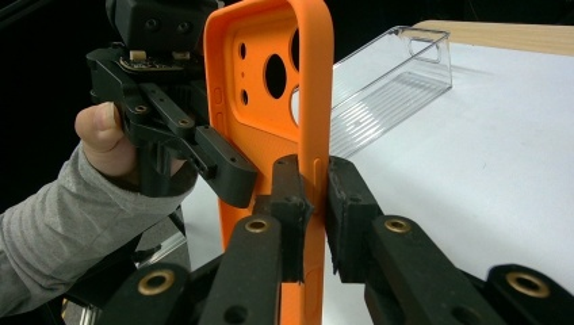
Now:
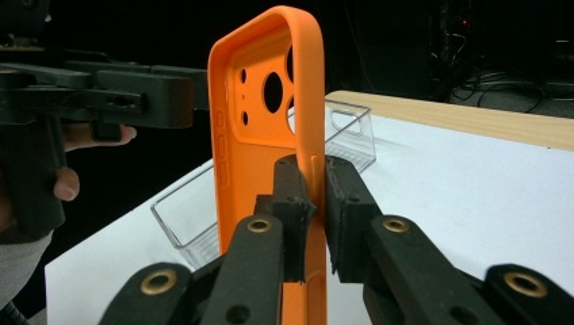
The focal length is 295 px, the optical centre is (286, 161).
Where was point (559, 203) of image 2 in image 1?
out of view
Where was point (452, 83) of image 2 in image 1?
out of view
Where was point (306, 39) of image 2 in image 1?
moved
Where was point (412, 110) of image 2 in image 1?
[506, 36]
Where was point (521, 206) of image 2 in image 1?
out of view
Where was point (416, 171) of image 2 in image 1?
[492, 96]
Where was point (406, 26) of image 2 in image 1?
out of view
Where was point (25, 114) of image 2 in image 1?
moved
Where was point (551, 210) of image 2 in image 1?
out of view
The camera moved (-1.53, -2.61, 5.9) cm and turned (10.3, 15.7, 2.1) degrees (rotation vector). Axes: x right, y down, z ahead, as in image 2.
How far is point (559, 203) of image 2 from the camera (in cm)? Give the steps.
Same point in image 1: out of view, so can't triangulate
Estimated depth: about 25.4 cm
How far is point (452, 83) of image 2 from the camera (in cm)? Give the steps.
Same point in image 1: out of view, so can't triangulate
Estimated depth: about 159.6 cm
